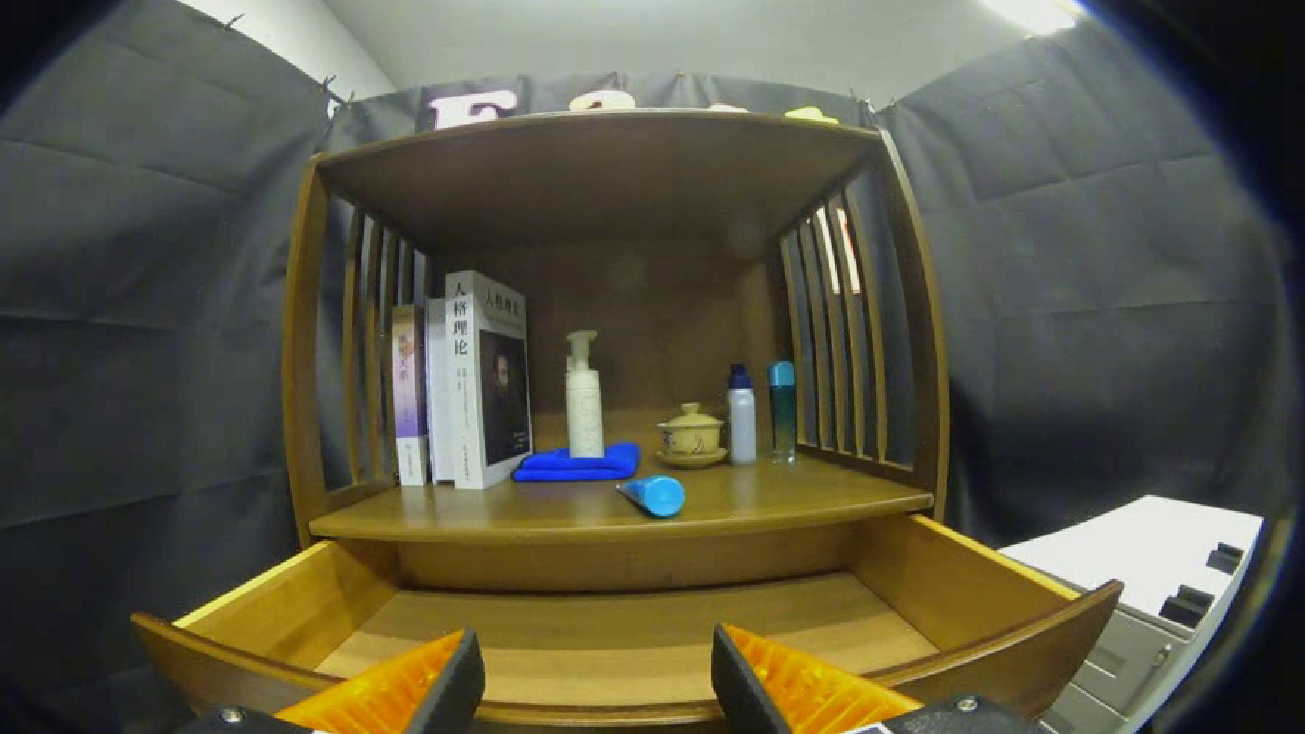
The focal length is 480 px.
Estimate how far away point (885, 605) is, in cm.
35.3
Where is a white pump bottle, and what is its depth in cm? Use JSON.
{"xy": [581, 378], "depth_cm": 58.7}
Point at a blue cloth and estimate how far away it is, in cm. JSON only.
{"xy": [554, 466], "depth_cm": 55.1}
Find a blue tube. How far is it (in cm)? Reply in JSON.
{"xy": [653, 491], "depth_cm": 36.0}
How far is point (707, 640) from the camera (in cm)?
35.3
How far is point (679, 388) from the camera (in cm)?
68.8
